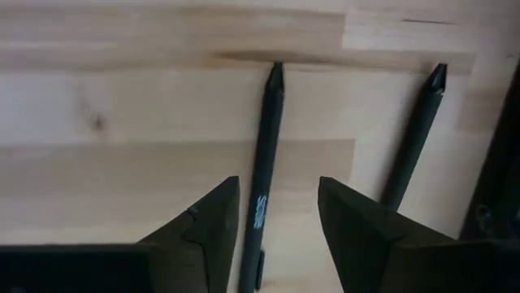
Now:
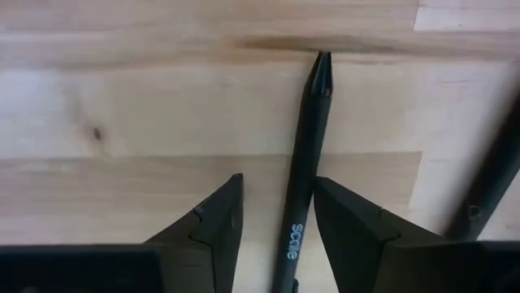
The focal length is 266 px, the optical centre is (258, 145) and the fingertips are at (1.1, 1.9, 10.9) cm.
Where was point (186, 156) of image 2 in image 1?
[171, 142]
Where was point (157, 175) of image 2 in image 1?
[146, 158]
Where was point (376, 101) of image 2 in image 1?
[318, 100]
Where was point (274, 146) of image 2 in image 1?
[240, 134]
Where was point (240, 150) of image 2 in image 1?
[213, 137]
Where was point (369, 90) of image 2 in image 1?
[312, 92]
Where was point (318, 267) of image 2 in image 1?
[281, 237]
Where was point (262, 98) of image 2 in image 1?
[231, 96]
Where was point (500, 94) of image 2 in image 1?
[403, 97]
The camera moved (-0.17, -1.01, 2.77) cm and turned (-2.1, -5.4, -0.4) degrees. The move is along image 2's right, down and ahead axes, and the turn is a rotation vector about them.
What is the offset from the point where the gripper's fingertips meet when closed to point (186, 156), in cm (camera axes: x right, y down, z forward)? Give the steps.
In image 1: (171, 142)
Lens distortion: small
With the camera's turn undone = (171, 142) rotated by (2.1, 5.4, 0.4) degrees = (198, 132)
Parallax in y = 132 − 156 = -24 px
Pixels from centre = 132 − 145 = -13 px
Depth = (focal length × move down − pixels from centre × move ahead) ÷ parallax = (266 × (-1.01) − (-13) × 2.77) ÷ (-24) = (-268.66 − (-36.01)) ÷ (-24) = -232.65 ÷ (-24) = 9.7 cm
Right of the camera = (x − centre x) × depth ÷ focal length = (186 − 258) × 9.7 ÷ 266 = -2.6 cm
Down from the camera = (y − centre y) × depth ÷ focal length = (156 − 145) × 9.7 ÷ 266 = 0.4 cm
From the fingertips = (right, down, depth) − fingertips = (-2.6, 0.4, 9.7) − (1.1, 1.9, 10.9) = (-3.7, -1.5, -1.2) cm
Between the fingers? maybe
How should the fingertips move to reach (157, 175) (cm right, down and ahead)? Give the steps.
In image 1: (146, 158)
Lens distortion: small
With the camera's turn undone = (146, 158) rotated by (2.1, 5.4, 0.4) degrees = (175, 147)
Parallax in y = 147 − 175 = -28 px
Pixels from centre = 147 − 145 = 2 px
Depth = (focal length × move down − pixels from centre × move ahead) ÷ parallax = (266 × (-1.01) − 2 × 2.77) ÷ (-28) = (-268.66 − 5.54) ÷ (-28) = -274.2 ÷ (-28) = 9.8 cm
Right of the camera = (x − centre x) × depth ÷ focal length = (157 − 258) × 9.8 ÷ 266 = -3.7 cm
Down from the camera = (y − centre y) × depth ÷ focal length = (175 − 145) × 9.8 ÷ 266 = 1.1 cm
From the fingertips = (right, down, depth) − fingertips = (-3.7, 1.1, 9.8) − (1.1, 1.9, 10.9) = (-4.8, -0.8, -1.1) cm
Between the fingers? maybe
